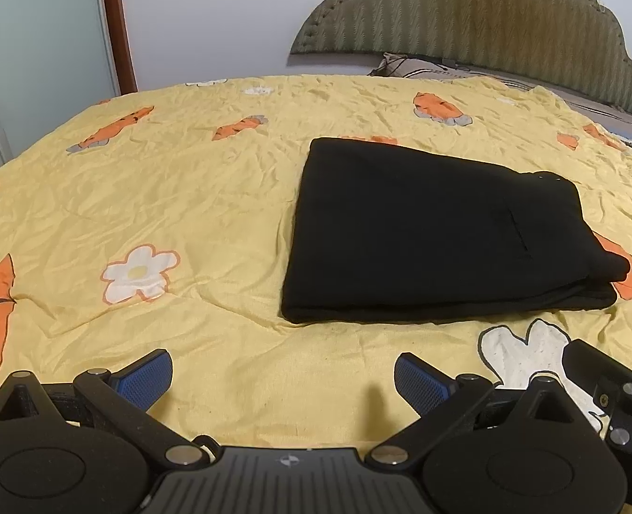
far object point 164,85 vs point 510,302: Point 164,85.
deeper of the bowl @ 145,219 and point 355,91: Bowl not visible.
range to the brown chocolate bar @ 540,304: Not found.
